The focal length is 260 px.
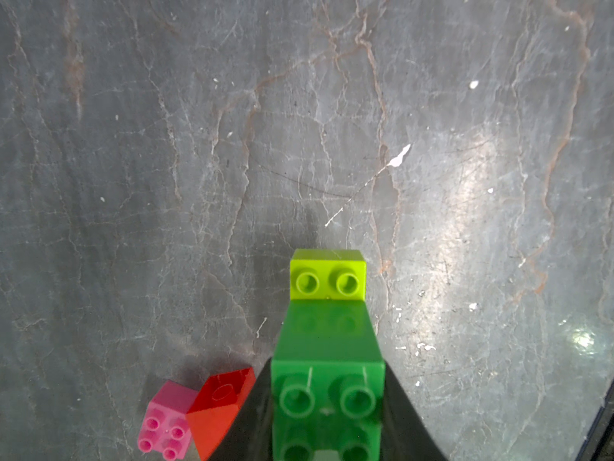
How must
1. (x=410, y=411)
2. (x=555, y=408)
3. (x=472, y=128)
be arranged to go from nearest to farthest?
(x=410, y=411) → (x=472, y=128) → (x=555, y=408)

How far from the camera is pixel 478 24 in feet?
0.444

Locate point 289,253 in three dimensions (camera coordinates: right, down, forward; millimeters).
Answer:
(-10, 14, 166)

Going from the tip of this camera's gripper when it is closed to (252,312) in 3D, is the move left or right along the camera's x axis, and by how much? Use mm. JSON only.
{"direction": "left", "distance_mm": 44}

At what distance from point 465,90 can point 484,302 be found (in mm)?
124

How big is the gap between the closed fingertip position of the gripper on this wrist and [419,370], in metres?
0.113

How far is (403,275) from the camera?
16.3 centimetres

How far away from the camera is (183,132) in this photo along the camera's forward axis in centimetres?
15.9

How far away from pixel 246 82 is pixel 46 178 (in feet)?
0.441

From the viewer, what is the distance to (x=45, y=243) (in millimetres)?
178

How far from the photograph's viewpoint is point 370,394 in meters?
0.067

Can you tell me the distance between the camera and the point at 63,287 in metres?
0.182

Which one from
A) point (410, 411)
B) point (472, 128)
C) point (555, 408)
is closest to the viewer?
point (410, 411)

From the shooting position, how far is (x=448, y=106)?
0.144 meters

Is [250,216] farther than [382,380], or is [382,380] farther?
[250,216]

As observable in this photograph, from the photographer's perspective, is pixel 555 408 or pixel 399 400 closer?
pixel 399 400

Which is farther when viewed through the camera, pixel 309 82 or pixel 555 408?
pixel 555 408

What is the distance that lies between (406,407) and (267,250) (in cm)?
11.7

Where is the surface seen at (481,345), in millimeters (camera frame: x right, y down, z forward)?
(119, 74, 166)

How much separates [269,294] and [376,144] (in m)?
0.111

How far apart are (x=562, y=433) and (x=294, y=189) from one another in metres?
0.252

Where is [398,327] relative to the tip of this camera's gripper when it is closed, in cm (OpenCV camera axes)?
(5.4, 1.0, 7.4)

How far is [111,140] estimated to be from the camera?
0.163 metres

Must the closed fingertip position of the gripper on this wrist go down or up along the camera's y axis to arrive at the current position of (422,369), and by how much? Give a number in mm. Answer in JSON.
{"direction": "down", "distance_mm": 39}

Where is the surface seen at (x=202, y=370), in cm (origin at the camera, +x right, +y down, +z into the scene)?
(-7.2, 9.1, 18.5)

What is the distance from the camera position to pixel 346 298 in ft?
0.342

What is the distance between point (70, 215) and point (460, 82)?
246mm
